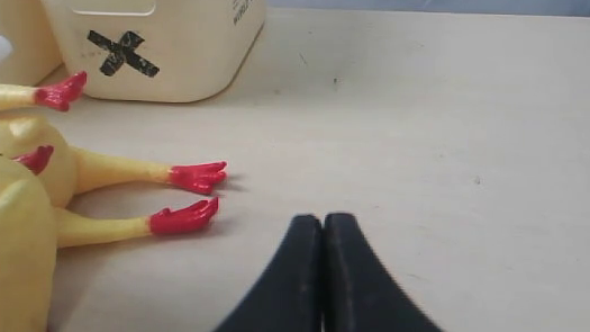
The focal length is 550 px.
length estimate for the red chicken feet at (56,96) - 30 mm
the red chicken feet at (56,96) distance from lens - 330 mm
